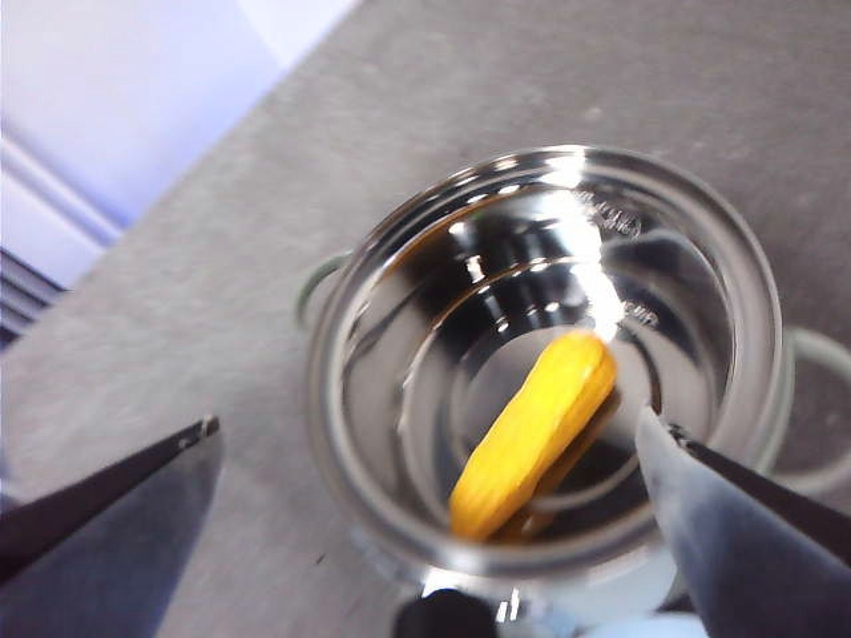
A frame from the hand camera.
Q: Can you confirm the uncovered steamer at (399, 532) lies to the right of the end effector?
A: nope
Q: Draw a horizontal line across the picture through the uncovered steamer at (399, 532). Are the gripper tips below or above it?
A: In the picture, the gripper tips are above the uncovered steamer at (399, 532).
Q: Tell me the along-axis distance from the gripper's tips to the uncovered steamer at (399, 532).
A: About 112mm, forward only.
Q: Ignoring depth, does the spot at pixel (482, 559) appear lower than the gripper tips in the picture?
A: Yep.
